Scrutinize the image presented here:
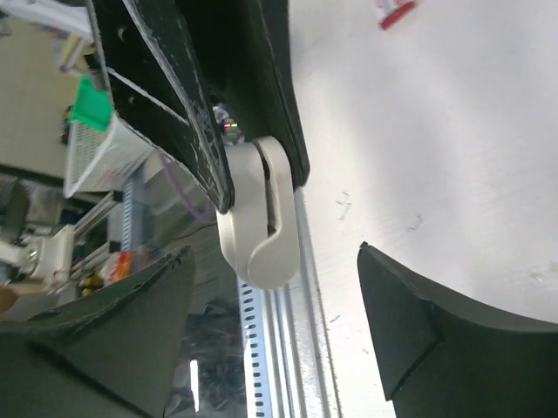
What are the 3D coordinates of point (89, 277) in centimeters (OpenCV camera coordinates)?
(-46.8, 16.2, 82.4)

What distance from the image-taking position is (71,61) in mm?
1911

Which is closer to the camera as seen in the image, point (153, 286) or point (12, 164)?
point (153, 286)

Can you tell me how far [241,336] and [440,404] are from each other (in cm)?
38.7

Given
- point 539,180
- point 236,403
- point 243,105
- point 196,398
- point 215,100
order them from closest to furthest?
1. point 243,105
2. point 215,100
3. point 539,180
4. point 236,403
5. point 196,398

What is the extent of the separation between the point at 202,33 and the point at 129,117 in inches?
2.01

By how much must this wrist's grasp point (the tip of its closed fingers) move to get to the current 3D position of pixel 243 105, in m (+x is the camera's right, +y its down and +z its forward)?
(-0.016, -0.067, 0.009)

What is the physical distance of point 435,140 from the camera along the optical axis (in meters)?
0.310

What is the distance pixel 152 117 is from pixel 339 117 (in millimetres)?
280

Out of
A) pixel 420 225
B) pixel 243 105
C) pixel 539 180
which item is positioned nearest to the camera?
pixel 243 105

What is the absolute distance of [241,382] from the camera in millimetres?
418

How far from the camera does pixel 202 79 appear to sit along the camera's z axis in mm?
120

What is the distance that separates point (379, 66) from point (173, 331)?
354 mm

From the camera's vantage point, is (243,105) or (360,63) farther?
(360,63)

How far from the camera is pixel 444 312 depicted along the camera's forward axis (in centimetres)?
7.7

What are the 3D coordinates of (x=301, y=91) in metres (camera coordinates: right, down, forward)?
(0.028, -0.158, 0.448)

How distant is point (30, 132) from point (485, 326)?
9.438ft

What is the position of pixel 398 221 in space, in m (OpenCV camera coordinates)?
(0.111, 0.010, 0.320)

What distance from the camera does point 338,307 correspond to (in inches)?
13.56

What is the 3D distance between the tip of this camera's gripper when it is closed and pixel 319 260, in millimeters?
231

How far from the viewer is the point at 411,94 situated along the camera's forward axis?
337mm

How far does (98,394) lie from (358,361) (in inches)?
11.40

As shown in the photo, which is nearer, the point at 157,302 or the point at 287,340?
the point at 157,302

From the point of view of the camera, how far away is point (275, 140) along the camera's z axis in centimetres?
14.2

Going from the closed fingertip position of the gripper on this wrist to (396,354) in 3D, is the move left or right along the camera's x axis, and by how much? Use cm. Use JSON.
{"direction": "right", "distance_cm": 3.7}

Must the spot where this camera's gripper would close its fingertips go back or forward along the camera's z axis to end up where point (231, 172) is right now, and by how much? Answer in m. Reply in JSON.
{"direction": "back", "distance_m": 0.018}

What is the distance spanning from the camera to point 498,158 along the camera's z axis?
0.272m
